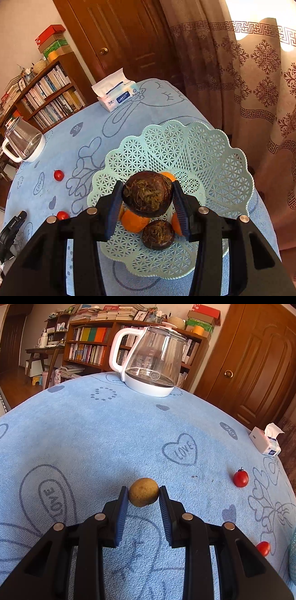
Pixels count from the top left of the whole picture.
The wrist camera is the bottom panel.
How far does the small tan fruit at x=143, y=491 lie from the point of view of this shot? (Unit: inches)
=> approximately 4.5 inches
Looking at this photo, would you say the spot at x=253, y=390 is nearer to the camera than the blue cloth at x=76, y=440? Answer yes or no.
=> no
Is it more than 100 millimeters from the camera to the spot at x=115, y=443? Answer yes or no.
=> yes
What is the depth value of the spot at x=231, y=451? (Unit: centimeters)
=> approximately 27.1 centimeters
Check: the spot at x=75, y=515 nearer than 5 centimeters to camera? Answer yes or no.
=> no
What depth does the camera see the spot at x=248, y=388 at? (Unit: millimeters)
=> approximately 871 millimeters
